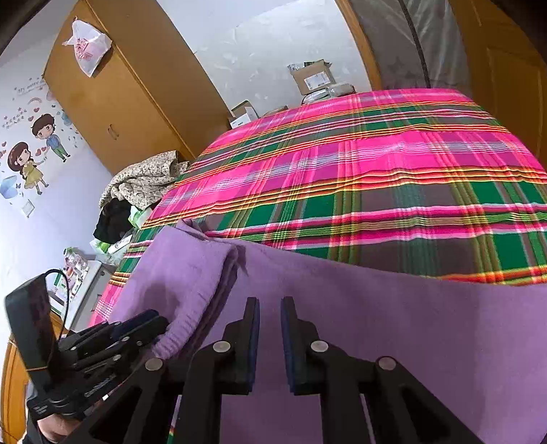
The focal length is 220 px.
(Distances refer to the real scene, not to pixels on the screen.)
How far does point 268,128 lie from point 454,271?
51.7 cm

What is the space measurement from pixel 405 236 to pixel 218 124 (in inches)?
55.72

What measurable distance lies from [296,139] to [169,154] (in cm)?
88.8

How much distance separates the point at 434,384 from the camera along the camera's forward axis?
0.076m

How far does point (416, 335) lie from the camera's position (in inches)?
4.04

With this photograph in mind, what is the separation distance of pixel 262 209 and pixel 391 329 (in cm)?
21.3

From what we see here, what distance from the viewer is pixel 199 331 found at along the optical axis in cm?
17.3

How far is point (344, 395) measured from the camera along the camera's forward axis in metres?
0.048

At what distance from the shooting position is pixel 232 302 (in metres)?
0.185

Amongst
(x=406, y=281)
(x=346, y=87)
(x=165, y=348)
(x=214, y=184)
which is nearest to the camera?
(x=406, y=281)

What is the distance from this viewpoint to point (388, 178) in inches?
9.02

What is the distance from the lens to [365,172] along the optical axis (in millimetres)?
251

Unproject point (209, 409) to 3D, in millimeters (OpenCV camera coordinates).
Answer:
(-18, 52, 43)

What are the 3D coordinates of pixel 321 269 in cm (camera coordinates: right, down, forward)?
(3.8, 3.6, 16.7)

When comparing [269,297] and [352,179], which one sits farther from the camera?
[352,179]

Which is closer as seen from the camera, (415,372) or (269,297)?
(415,372)

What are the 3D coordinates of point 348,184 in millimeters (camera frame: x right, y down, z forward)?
(89, -46, 250)

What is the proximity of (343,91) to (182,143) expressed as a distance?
2.877 ft

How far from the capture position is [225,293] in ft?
0.633

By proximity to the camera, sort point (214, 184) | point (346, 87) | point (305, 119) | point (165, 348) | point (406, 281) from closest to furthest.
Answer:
point (406, 281), point (165, 348), point (214, 184), point (305, 119), point (346, 87)

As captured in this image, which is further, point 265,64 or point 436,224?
point 265,64

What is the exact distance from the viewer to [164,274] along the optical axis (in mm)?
244

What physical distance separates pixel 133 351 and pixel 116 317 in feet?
0.457
